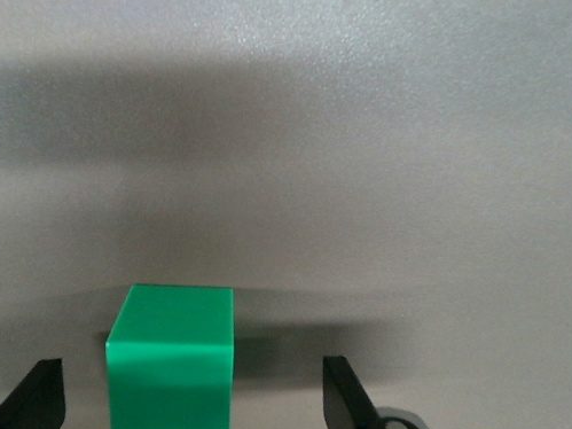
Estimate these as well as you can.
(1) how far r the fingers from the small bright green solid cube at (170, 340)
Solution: 4.4 centimeters
